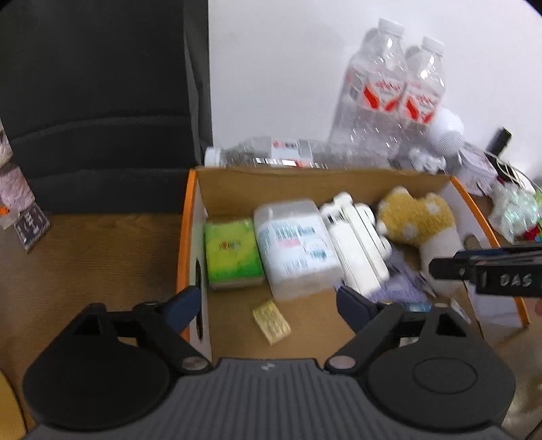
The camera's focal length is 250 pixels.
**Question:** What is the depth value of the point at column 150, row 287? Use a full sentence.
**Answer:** The depth at the point at column 150, row 287 is 221 mm.

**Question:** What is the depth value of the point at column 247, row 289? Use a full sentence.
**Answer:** The depth at the point at column 247, row 289 is 228 mm.

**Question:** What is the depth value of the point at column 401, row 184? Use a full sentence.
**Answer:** The depth at the point at column 401, row 184 is 266 mm.

